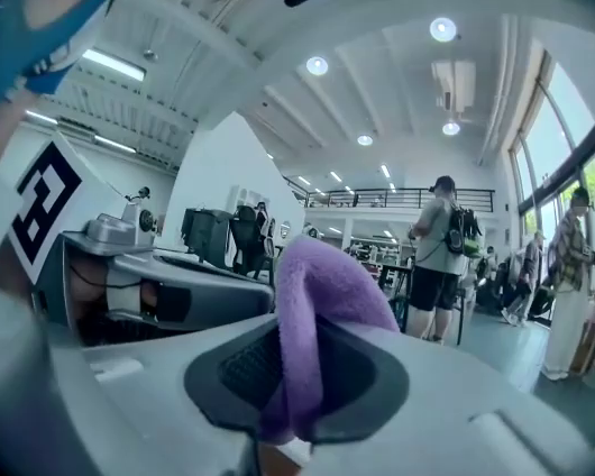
The point at (318, 99) from the purple cloth at pixel (317, 291), distance?
Answer: Approximately 6.76 meters.
Would you say the point at (206, 139) lies more than 6 meters from where the camera is? Answer yes or no.
Answer: No.
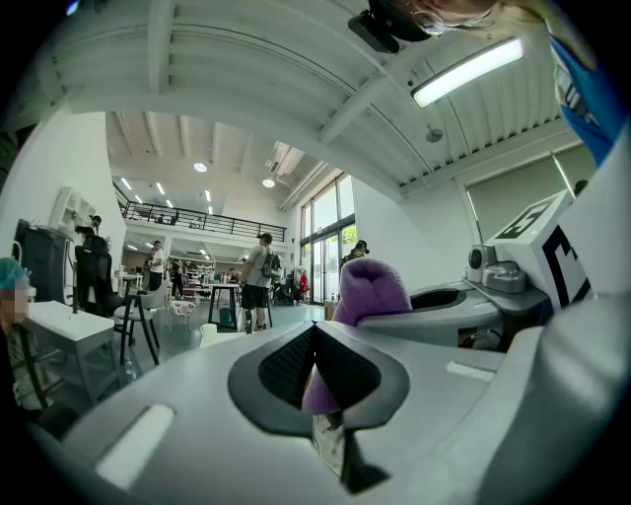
The point at (372, 235) from the cloth at pixel (371, 287), distance?
Answer: Approximately 3.45 meters.
Would you say the point at (233, 218) lies more than 3 meters from where the camera is? Answer yes or no.
Answer: Yes.
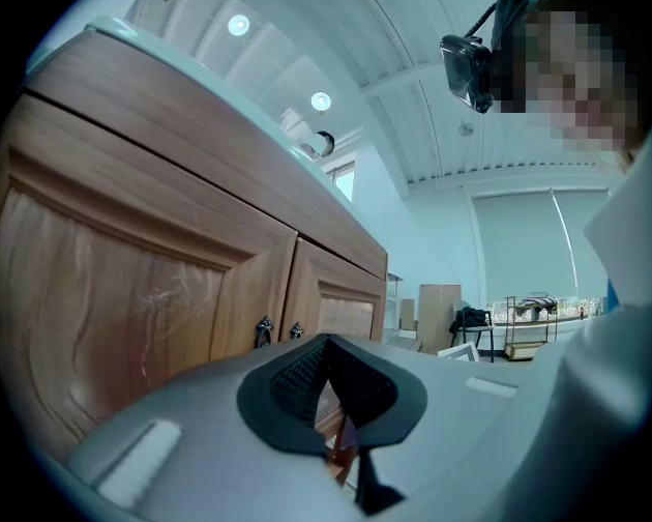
The handles at pixel (264, 327) from the point at (419, 127), distance?
Answer: Approximately 2.78 meters.
Would you say the point at (343, 152) lies more than 3 meters from where the camera is? Answer yes or no.
Answer: Yes.
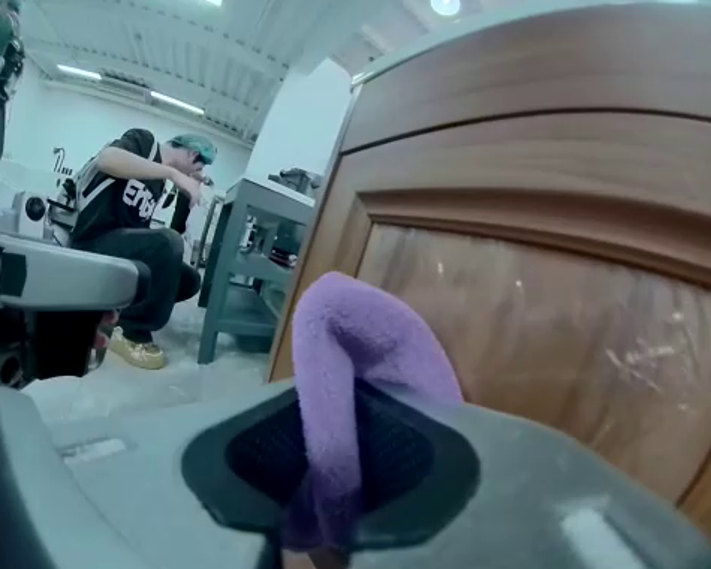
The point at (367, 375) from the point at (503, 207), distance?
Answer: Approximately 0.09 meters.
Would you say the point at (264, 440) lies more than 0.04 meters from where the camera is? Answer yes or no.
Answer: Yes.
